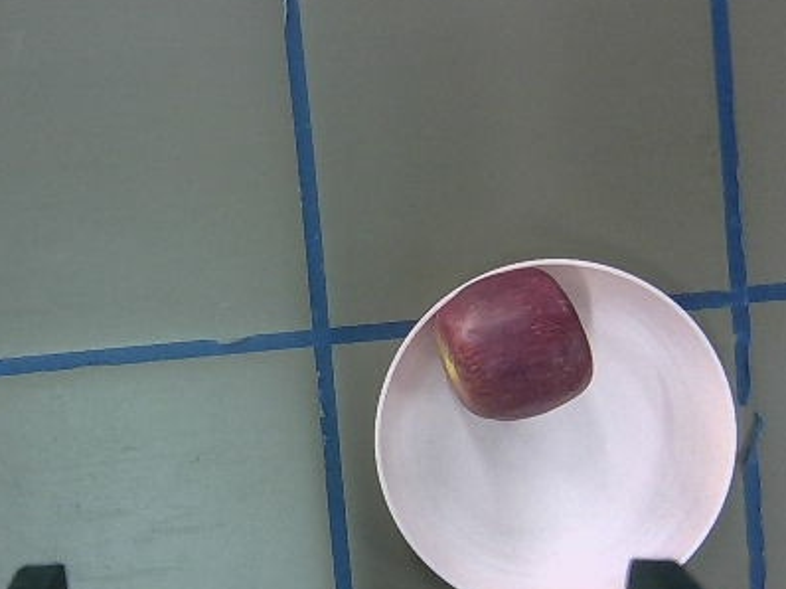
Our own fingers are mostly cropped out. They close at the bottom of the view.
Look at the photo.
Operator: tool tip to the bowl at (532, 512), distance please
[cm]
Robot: about 39.3 cm
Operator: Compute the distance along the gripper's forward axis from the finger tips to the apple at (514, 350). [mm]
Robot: about 295 mm
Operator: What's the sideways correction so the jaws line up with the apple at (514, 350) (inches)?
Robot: right 3.8 in
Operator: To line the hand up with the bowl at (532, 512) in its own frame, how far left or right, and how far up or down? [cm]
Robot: right 12.5 cm, then down 12.1 cm
